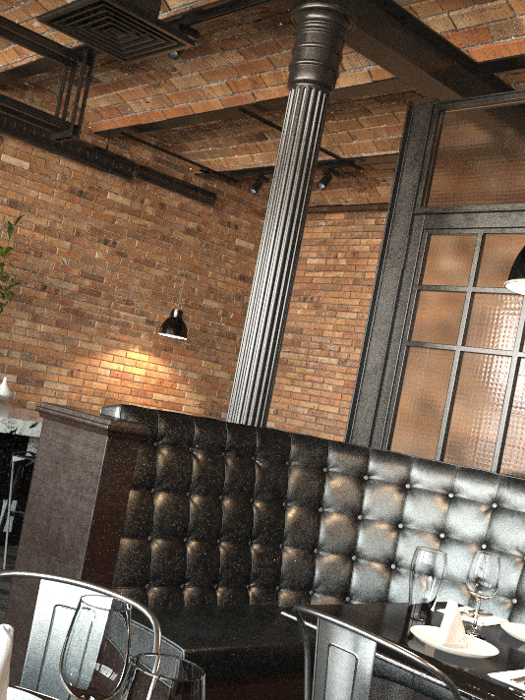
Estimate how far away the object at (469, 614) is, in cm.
280.2
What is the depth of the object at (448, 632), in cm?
235.3
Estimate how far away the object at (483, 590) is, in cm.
253.6
